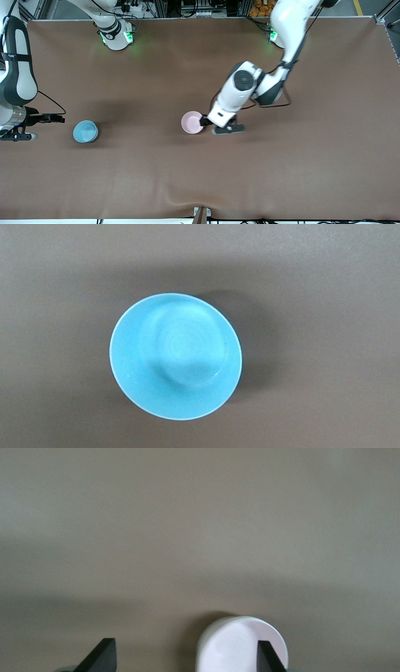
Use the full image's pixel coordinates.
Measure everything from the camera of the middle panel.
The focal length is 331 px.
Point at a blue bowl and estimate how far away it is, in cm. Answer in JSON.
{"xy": [175, 356], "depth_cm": 34.0}
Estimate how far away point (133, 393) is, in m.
0.315
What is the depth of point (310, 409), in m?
0.348
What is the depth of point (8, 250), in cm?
32.1
